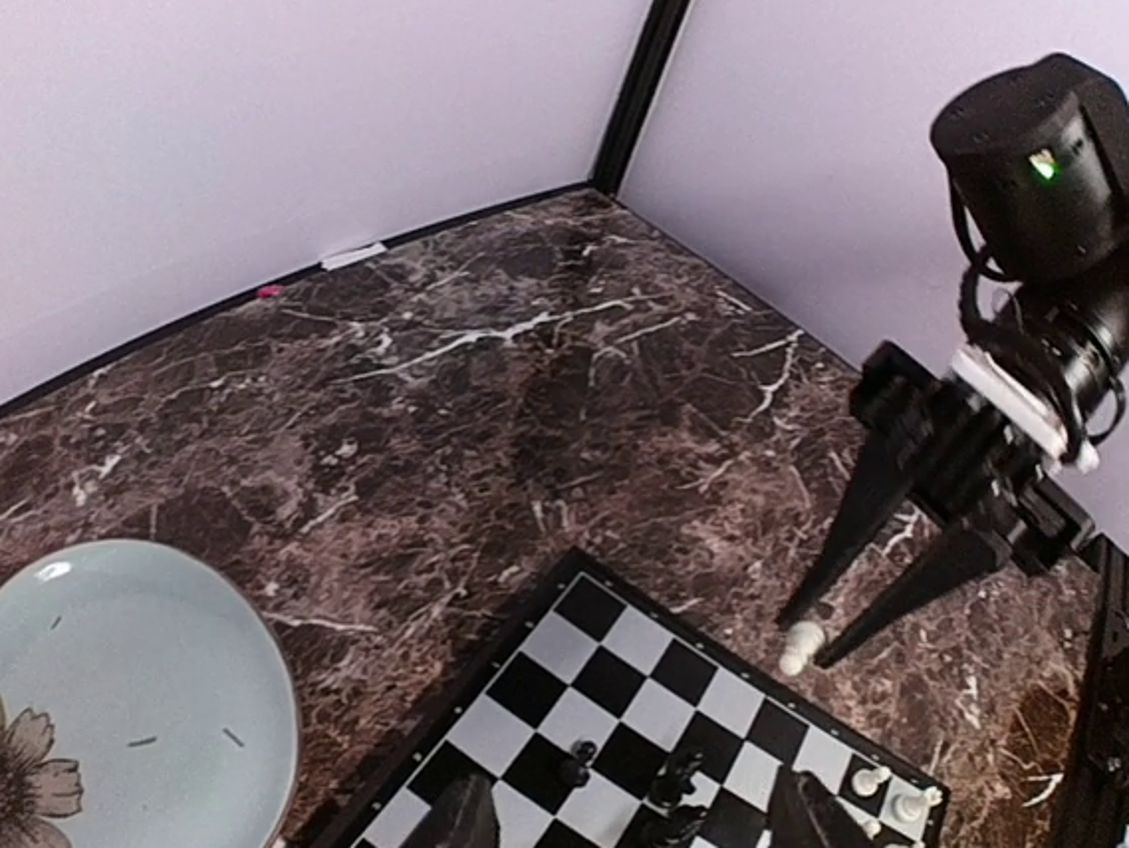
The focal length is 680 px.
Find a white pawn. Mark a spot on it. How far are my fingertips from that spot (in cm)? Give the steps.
Where the fingertips would meet: at (634, 809), depth ≈ 9.2 cm
White pawn: at (804, 638), depth ≈ 23.6 cm
Forward = object depth - fingertip depth = 23.6 - 9.2 = 14.4 cm
Right of the fingertips ≈ 6.6 cm
Down from the fingertips ≈ 1.5 cm
Total distance = √(forward² + right² + down²) = √(14.4² + 6.6² + 1.5²) = 15.9 cm
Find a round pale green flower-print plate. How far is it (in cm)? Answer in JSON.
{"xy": [147, 694], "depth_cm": 26.2}
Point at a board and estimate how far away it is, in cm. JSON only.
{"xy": [598, 664], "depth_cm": 34.9}
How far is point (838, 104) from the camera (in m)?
0.61
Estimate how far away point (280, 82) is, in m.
0.40
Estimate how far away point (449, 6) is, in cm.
46.7
